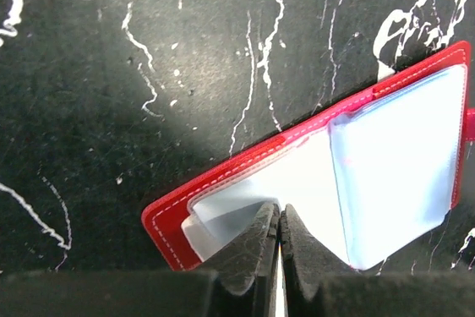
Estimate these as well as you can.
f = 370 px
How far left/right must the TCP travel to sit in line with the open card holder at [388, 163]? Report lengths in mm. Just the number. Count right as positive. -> +50
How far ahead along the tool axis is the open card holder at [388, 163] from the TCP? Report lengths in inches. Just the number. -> 1.0
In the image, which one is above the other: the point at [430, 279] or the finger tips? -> the finger tips
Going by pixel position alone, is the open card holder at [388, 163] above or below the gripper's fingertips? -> above
